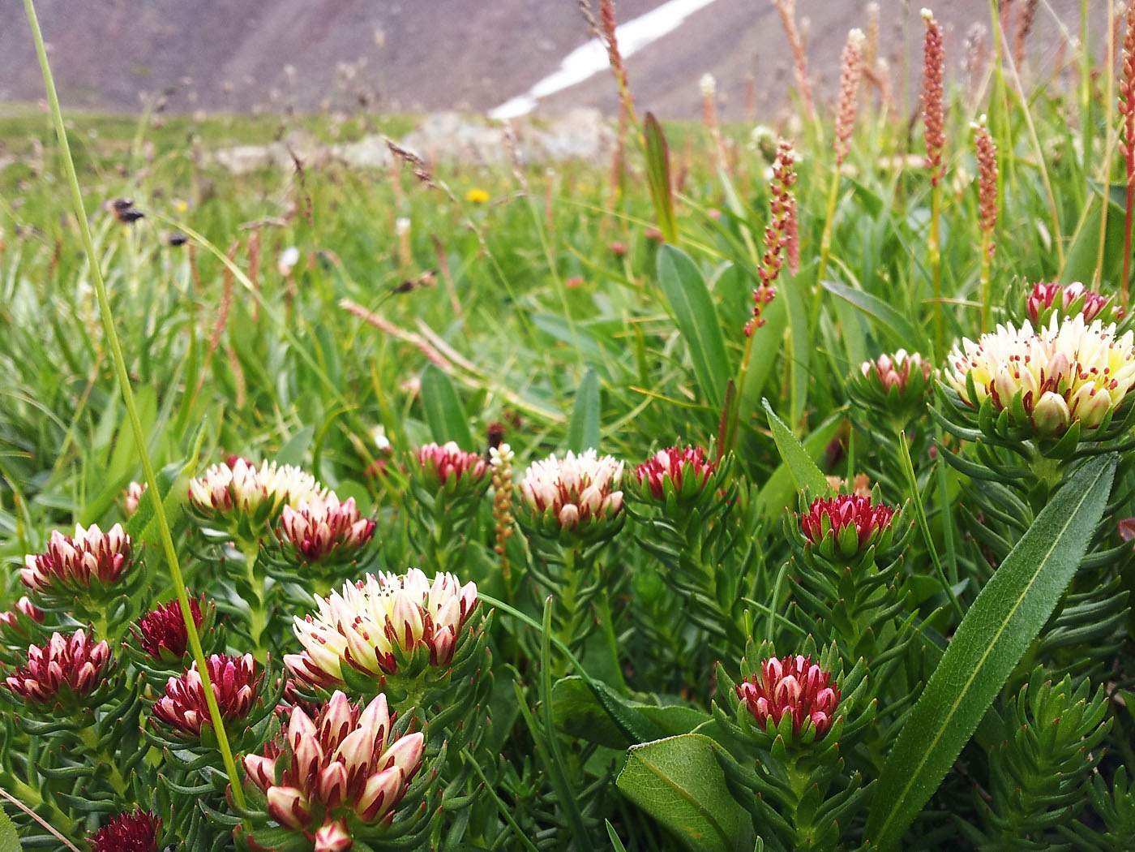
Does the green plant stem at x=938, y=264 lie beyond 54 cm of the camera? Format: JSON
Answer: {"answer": false}
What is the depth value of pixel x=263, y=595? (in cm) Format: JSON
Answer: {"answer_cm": 22.6}
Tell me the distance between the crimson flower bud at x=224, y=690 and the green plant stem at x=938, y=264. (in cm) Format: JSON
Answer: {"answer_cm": 20.5}
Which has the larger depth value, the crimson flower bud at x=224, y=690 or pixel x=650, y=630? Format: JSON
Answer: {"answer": "pixel x=650, y=630"}
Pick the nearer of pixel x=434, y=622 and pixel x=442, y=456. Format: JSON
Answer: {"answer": "pixel x=434, y=622"}
